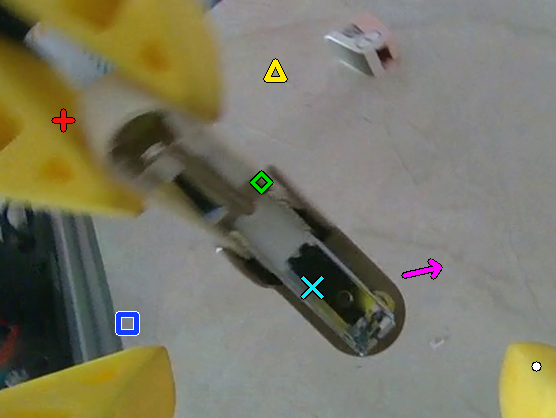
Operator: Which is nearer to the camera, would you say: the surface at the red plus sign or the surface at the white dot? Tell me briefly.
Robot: Closer: the surface at the white dot
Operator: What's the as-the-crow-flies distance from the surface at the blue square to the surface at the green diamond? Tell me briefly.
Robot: Somewhere around 27.0 centimeters.
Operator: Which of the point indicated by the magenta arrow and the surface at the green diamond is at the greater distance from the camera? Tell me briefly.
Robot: the point indicated by the magenta arrow
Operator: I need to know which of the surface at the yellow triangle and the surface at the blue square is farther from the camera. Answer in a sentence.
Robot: The more distant is the surface at the yellow triangle.
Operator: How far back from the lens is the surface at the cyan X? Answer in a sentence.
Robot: That's 16.1 centimeters.
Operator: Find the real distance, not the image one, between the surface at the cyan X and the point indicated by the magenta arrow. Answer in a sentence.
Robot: My estimate is 14.9 centimeters.
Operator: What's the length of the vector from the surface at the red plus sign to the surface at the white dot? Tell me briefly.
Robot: Estimated: 9.6 centimeters.
